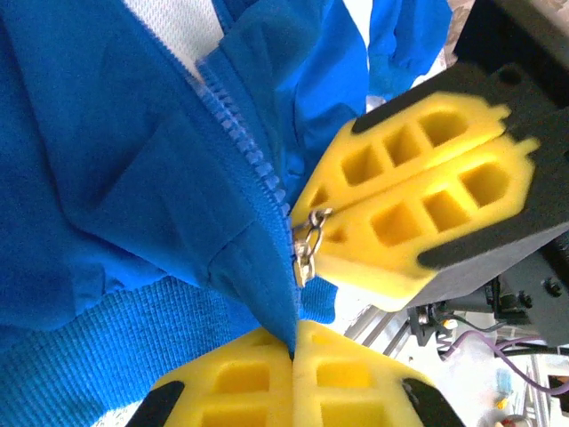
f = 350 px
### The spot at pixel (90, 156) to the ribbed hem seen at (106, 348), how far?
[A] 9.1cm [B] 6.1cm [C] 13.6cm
B

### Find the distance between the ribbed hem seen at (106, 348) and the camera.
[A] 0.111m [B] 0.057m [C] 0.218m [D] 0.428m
A

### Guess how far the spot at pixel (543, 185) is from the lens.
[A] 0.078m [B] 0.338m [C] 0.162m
A

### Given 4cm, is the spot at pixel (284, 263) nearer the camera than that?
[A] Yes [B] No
B

